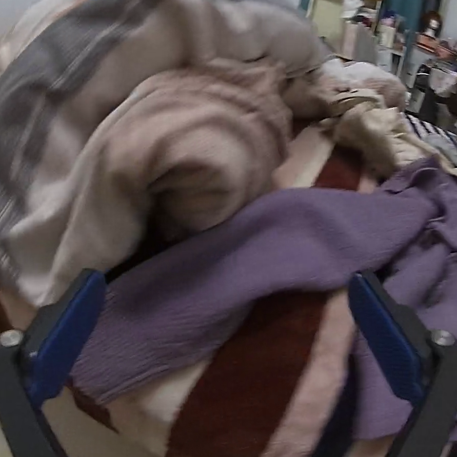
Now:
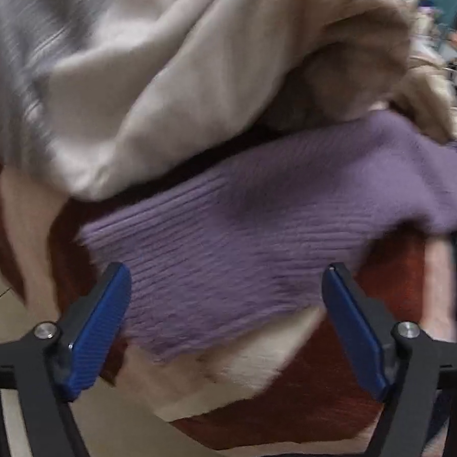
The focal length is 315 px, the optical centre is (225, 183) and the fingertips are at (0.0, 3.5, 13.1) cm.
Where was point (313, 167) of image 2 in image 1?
[176, 273]
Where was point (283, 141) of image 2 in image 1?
[165, 253]
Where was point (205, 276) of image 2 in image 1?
[115, 350]
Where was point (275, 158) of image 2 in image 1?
[148, 271]
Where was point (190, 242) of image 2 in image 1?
[102, 331]
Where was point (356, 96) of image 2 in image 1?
[198, 217]
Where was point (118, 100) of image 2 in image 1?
[50, 247]
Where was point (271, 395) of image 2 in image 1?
[183, 424]
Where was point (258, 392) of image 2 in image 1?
[171, 422]
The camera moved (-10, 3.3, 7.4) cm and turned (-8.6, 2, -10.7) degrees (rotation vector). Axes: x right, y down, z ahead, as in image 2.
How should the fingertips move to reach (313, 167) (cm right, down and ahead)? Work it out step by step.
In image 1: (176, 273)
Lens distortion: small
Without the rotation = (176, 273) rotated by (8.6, -2, 10.7) degrees = (155, 213)
Disparity in x = 155 - 313 = -158 px
Pixels from centre = 155 - 225 = -70 px
Depth = (focal length · move right - pixels from centre · move ahead) / disparity = (315 · (-10) - (-70) · 7.4) / (-158) = (-3150 - (-518)) / (-158) = -2632 / (-158) = 16.7 cm
Right of the camera ≈ 4.8 cm
Down from the camera ≈ -0.8 cm
From the fingertips = (right, down, depth) - fingertips = (4.8, -0.8, 16.7) - (0.0, 3.5, 13.1) = (4.8, -4.3, 3.6) cm
Between the fingers? no
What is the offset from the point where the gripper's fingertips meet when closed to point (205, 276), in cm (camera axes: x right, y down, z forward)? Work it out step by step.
In image 1: (115, 350)
Lens distortion: too large to triangulate
Estimated depth ≈ 14.0 cm
Right of the camera ≈ -0.9 cm
Down from the camera ≈ 4.3 cm
From the fingertips = (right, down, depth) - fingertips = (-0.9, 4.3, 14.0) - (0.0, 3.5, 13.1) = (-0.9, 0.8, 0.9) cm
Between the fingers? maybe
